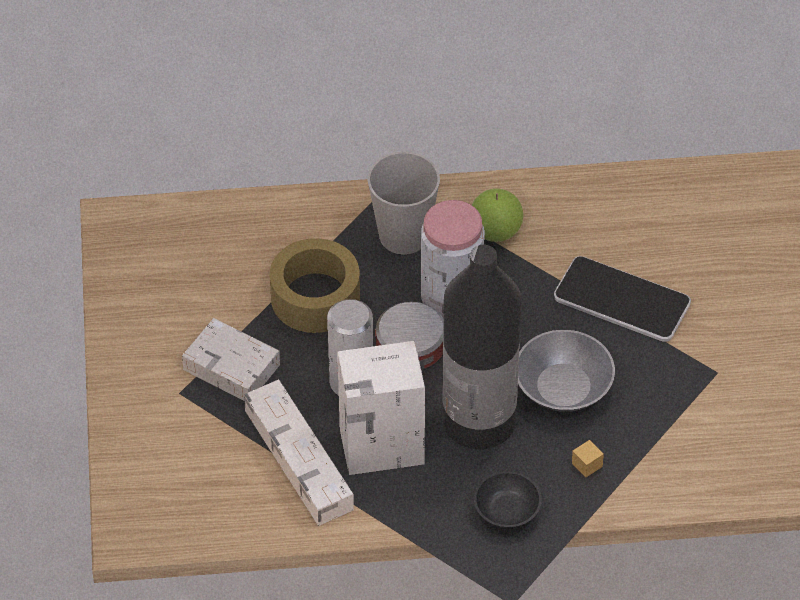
(1) Is the box at (381, 407) nearer than 3 m to the camera or not? Write 1 for yes and 0 for no.
Solution: 0
(2) For the log: distance between the box at (381, 407) and the can at (413, 328), in m? A rough figure will do.
Solution: 0.2 m.
(3) Please estimate how far the jar at (447, 247) lies from the block at (587, 458). (in m) A rough figure will do.
Solution: 0.3 m.
(4) If I'm looking through this camera, how far away is the block at (587, 458), in m? A rough figure will do.
Solution: 3.8 m.
